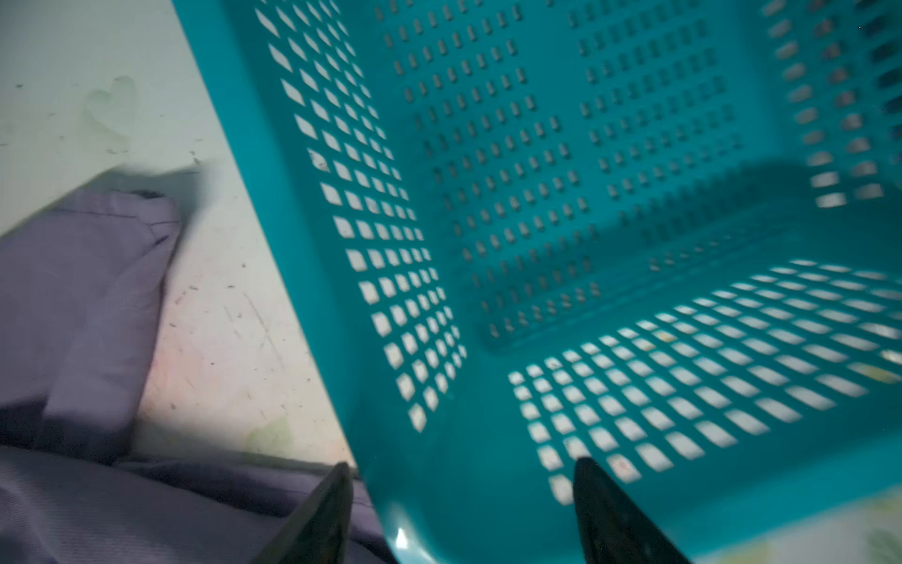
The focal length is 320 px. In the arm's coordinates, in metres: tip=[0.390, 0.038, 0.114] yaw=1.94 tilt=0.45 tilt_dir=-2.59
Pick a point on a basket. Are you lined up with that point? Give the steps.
Basket: pixel (578, 204)
Spot straight below the gripper: (467, 375)
Gap right in the picture ≈ 0.064 m
Gap up in the picture ≈ 0.095 m
Picture right, in the arm's axes = (cos(yaw), sin(yaw)) = (cos(1.94), sin(1.94)) = (-0.361, 0.933)
Picture up, in the arm's axes = (-sin(yaw), cos(yaw)) = (-0.933, -0.361)
Move = gap right · picture right + gap up · picture up = 0.064 · (-0.361, 0.933) + 0.095 · (-0.933, -0.361) = (-0.112, 0.025) m
Goal = tip + move = (0.390, 0.038) + (-0.112, 0.025) = (0.278, 0.063) m
Distance to move = √((-0.112)² + 0.025²) = 0.115 m
Lined up (within 0.02 m)? 0.115 ≥ 0.02, so no
